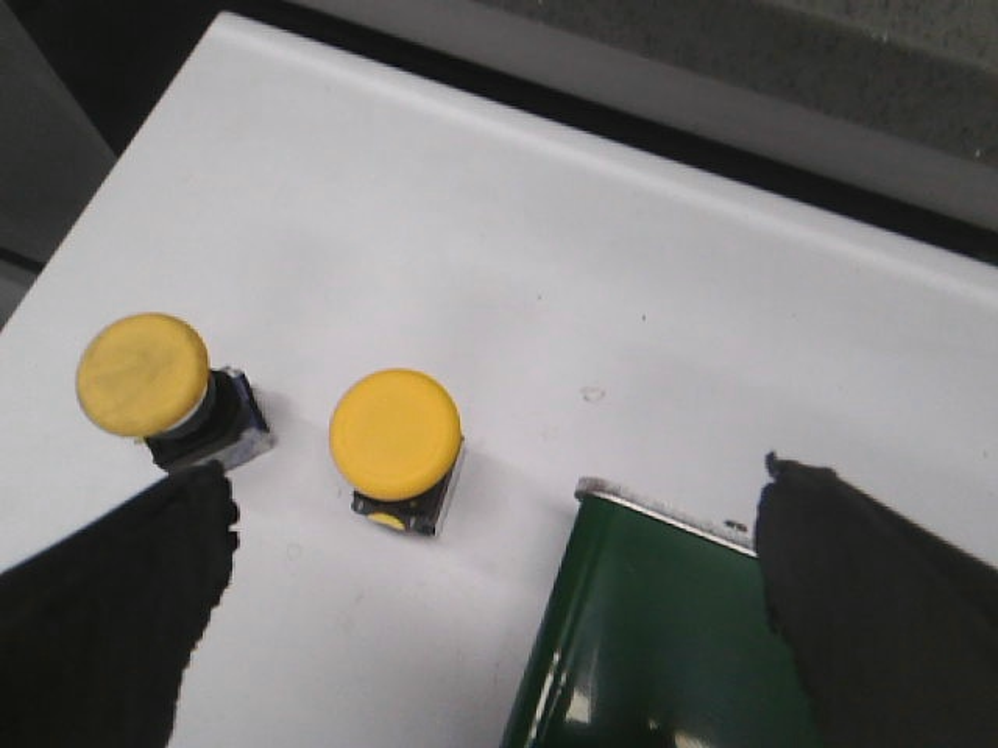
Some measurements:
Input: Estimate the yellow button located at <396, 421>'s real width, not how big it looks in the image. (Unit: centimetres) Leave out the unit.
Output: 4
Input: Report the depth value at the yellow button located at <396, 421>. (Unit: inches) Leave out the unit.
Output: 9
